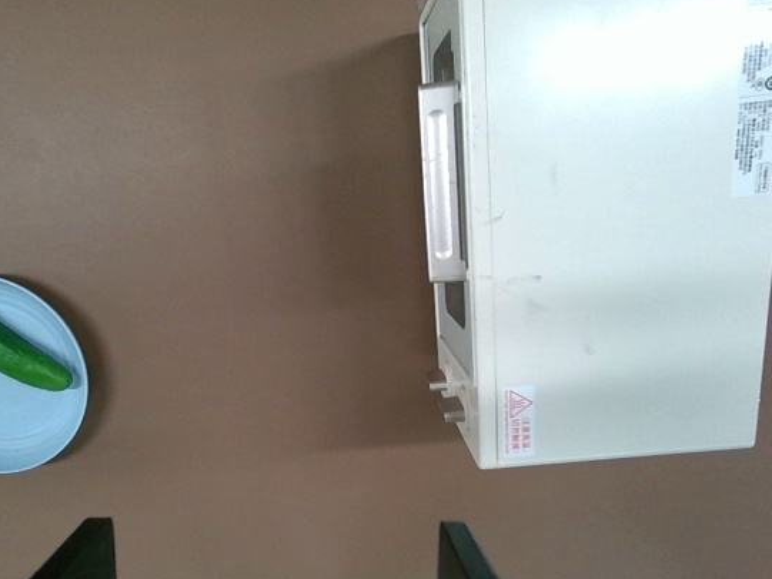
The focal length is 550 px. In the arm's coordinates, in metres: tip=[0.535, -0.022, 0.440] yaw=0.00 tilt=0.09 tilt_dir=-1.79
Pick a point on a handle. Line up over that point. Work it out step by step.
Handle: at (437, 96)
Spot straight below the gripper: (322, 293)
Gap right in the picture ≈ 0.084 m
Gap up in the picture ≈ 0.157 m
Picture right, in the arm's axes = (cos(yaw), sin(yaw)) = (cos(0.00), sin(0.00)) = (1.000, 0.000)
Picture up, in the arm's axes = (-sin(yaw), cos(yaw)) = (0.000, 1.000)
Move = gap right × picture right + gap up × picture up = 0.084 × (1.000, 0.000) + 0.157 × (0.000, 1.000) = (0.084, 0.157) m
Target = tip + move = (0.535, -0.022) + (0.084, 0.157) = (0.619, 0.135) m
Length of the move = √(0.084² + 0.157²) = 0.178 m
Lined up before the move (within 0.02 m)? 0.178 ≥ 0.02, so no
